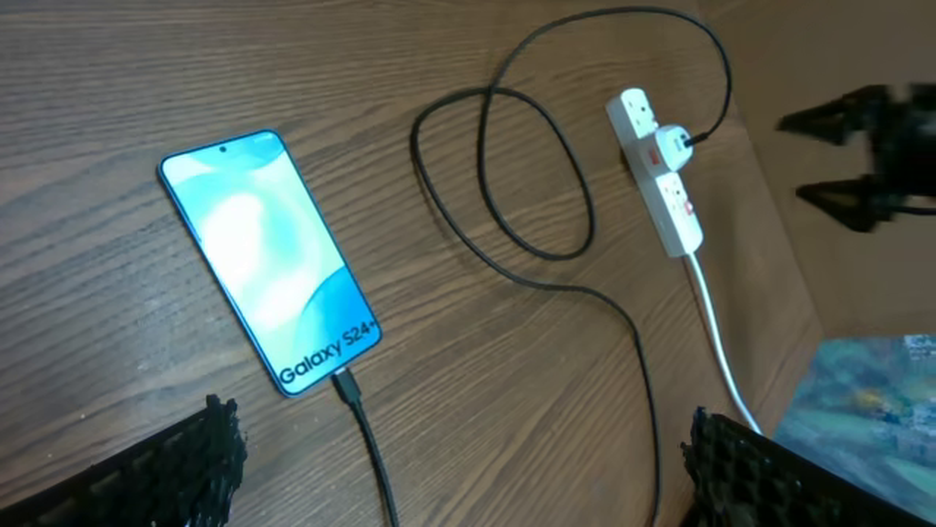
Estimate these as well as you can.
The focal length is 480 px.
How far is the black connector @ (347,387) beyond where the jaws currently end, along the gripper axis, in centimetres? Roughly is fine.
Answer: I'd say 17 cm.
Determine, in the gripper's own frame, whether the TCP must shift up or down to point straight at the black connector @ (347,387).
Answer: Move down.
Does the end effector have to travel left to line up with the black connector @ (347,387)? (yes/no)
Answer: yes
